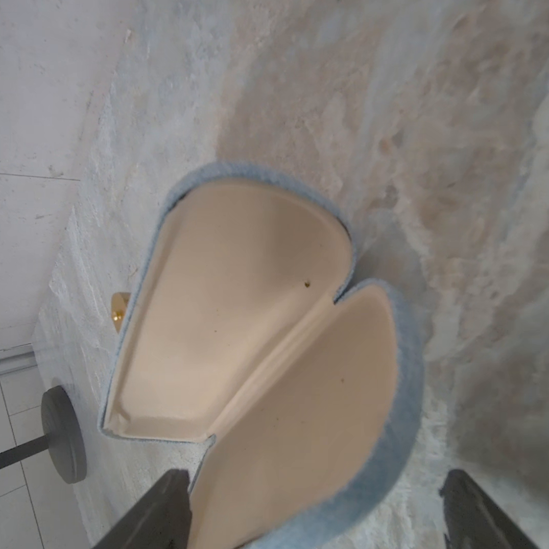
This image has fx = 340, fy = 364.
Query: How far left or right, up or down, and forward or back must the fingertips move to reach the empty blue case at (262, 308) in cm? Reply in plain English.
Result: Approximately 2.2 centimeters to the left, 1.8 centimeters up and 5.5 centimeters forward.
